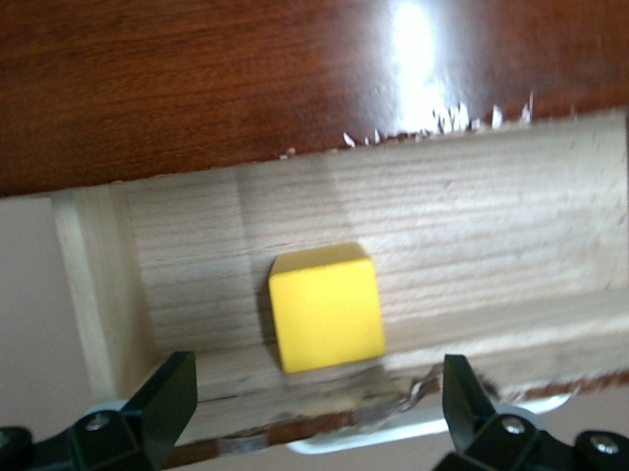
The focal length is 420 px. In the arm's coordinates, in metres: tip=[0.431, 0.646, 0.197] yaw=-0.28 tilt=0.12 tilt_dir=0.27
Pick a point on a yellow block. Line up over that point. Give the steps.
Yellow block: at (325, 301)
Where the gripper would land: (320, 332)
Error right in the image ≈ 0.003 m
Error up in the image ≈ 0.015 m
Image right, in the arm's axes = (cos(yaw), sin(yaw)) = (cos(-0.28), sin(-0.28)) = (0.961, -0.276)
Image up, in the arm's axes = (-sin(yaw), cos(yaw)) = (0.276, 0.961)
Move = error right · image right + error up · image up = 0.003 · (0.961, -0.276) + 0.015 · (0.276, 0.961) = (0.007, 0.014) m
Target = tip + move = (0.431, 0.646) + (0.007, 0.014) = (0.438, 0.660) m
Distance to move = √(0.007² + 0.014²) = 0.016 m
Lined up before the move (within 0.02 m)? 0.016 < 0.02, so yes
